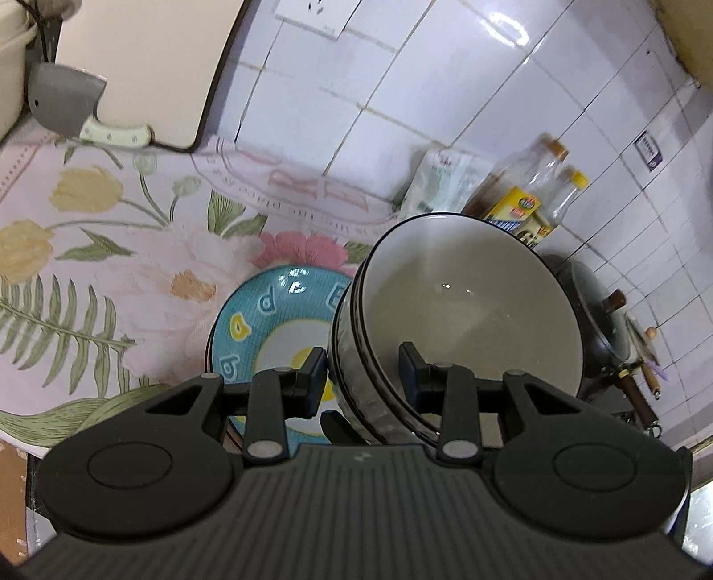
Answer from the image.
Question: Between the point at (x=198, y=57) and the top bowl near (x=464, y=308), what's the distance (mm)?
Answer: approximately 392 mm

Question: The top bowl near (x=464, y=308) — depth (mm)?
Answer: approximately 199 mm

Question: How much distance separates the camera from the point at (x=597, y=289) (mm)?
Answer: approximately 603 mm

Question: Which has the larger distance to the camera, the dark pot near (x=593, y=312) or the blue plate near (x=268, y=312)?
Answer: the dark pot

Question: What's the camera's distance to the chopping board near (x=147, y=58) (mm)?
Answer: approximately 280 mm

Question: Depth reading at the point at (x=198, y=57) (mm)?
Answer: approximately 299 mm

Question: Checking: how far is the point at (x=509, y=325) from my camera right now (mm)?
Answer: approximately 190 mm

